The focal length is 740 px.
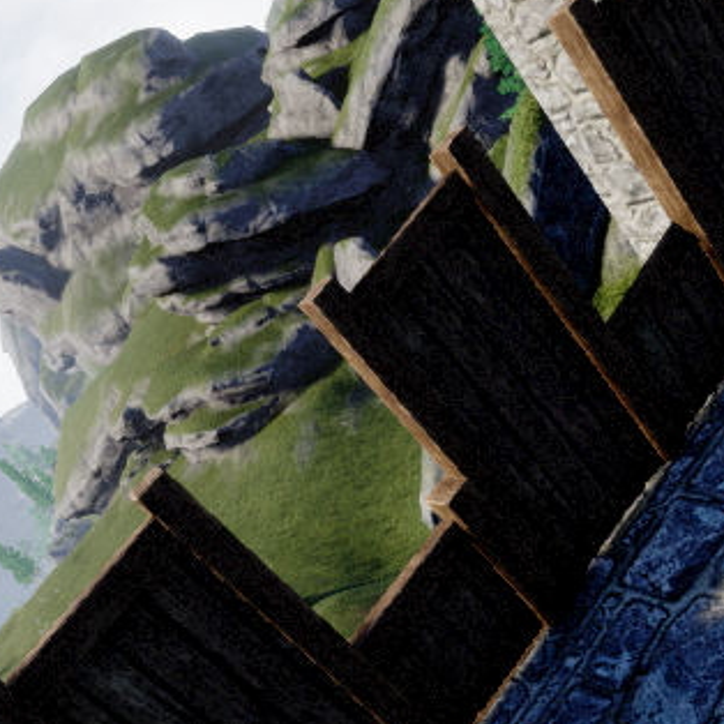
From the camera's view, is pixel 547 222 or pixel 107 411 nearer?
pixel 547 222

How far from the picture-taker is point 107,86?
74.8 m

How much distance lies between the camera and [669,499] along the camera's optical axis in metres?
4.01

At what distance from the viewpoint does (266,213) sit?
1924 inches

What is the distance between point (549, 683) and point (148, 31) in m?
83.0

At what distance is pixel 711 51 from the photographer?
448 cm

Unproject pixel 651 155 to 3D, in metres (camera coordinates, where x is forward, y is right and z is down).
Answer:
(4.20, 1.37, -0.97)

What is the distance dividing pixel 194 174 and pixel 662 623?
50.8 metres

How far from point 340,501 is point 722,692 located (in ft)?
125

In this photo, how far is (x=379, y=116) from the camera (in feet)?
160

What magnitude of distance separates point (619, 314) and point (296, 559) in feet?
118

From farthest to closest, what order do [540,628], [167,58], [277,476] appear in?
[167,58]
[277,476]
[540,628]

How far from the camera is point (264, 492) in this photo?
145ft

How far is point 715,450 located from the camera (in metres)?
4.10

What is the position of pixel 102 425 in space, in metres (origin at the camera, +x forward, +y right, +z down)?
(62.77, -23.15, 5.56)

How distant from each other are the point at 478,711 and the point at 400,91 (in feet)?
156

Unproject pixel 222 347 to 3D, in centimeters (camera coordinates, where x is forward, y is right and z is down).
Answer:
(5143, -992, -94)

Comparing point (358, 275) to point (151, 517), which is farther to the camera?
point (358, 275)

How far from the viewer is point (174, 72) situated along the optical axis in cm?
7296

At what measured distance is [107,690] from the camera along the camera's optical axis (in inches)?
103

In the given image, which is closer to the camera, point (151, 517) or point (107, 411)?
point (151, 517)

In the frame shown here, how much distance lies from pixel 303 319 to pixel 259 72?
3405cm

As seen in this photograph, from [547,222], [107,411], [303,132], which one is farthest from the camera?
[107,411]
